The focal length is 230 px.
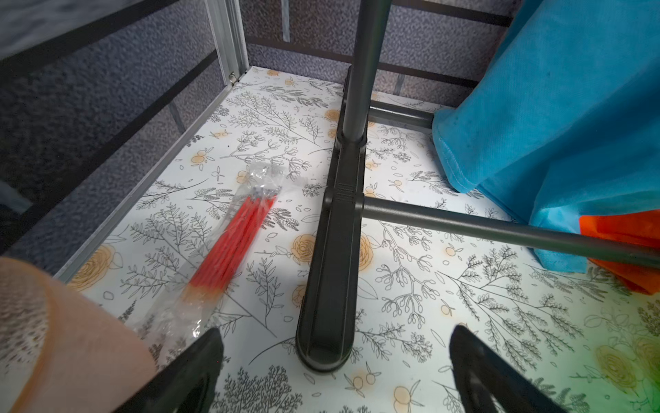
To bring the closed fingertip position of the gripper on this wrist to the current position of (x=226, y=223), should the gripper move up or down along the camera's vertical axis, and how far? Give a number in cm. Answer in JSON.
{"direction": "up", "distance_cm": 3.5}

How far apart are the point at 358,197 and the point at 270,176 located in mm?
104

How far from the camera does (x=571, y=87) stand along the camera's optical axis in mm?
171

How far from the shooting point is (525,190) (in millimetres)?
248

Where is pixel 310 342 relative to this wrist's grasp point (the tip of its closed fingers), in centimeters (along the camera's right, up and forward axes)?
(-1.4, -2.6, 4.2)

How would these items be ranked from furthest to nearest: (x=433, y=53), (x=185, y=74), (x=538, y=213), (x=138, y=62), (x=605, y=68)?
(x=433, y=53), (x=185, y=74), (x=138, y=62), (x=538, y=213), (x=605, y=68)

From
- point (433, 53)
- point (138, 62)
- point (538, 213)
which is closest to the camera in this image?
point (538, 213)

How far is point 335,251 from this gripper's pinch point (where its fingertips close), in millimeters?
79

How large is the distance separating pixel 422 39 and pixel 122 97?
16.01 inches

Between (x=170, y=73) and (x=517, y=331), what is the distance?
0.466 meters

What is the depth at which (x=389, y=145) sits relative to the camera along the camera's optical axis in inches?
12.23

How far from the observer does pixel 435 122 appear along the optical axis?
0.286 meters

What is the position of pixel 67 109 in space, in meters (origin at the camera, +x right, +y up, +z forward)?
(-0.236, 0.079, 0.205)

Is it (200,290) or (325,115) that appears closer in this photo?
(200,290)

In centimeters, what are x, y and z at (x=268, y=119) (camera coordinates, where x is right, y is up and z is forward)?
(-8.8, 10.8, 31.4)

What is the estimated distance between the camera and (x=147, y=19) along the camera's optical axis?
263mm

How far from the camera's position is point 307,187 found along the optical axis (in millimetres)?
253

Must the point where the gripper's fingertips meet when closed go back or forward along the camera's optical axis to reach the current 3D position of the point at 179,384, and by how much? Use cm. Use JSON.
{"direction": "back", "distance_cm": 2.0}

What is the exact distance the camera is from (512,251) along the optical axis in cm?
23.4

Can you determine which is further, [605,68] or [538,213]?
[538,213]

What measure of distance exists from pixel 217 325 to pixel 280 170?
0.503 ft

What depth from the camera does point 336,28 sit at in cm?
37.0

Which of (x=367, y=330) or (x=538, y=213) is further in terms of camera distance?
(x=538, y=213)

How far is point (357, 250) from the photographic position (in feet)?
0.619

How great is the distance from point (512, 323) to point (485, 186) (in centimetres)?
14.5

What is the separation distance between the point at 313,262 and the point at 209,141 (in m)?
0.204

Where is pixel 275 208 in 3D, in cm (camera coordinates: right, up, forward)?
(-5.8, -0.3, 23.3)
